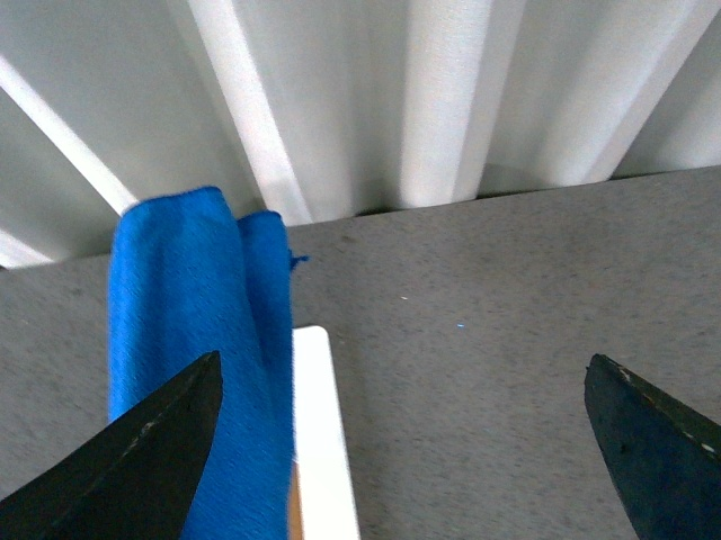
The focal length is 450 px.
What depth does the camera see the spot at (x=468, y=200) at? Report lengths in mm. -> It's roughly 496 millimeters from the lens.
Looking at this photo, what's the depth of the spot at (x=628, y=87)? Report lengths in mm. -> Looks like 374 millimeters.
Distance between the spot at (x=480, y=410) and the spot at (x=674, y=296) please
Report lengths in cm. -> That's roughly 21.7 centimeters.
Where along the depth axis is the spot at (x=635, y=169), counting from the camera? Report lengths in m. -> Estimated at 0.517 meters.
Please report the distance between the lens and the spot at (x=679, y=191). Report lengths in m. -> About 0.473 meters from the camera.
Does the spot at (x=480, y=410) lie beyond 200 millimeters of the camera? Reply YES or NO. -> YES
